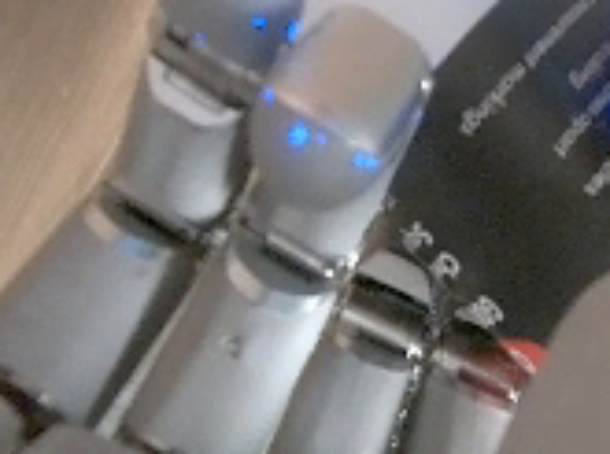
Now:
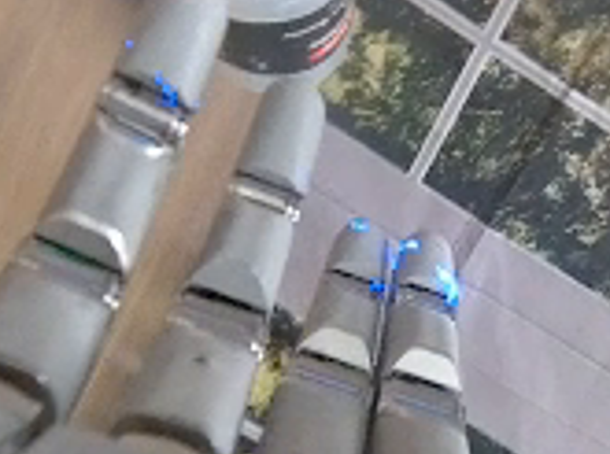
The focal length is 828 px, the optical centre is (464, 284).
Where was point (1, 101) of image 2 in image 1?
out of view
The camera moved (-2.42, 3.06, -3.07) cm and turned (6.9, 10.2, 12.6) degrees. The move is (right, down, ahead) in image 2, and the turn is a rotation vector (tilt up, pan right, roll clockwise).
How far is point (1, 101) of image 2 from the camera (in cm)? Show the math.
Same point in image 1: out of view, so can't triangulate
Estimated depth ≈ 23.5 cm
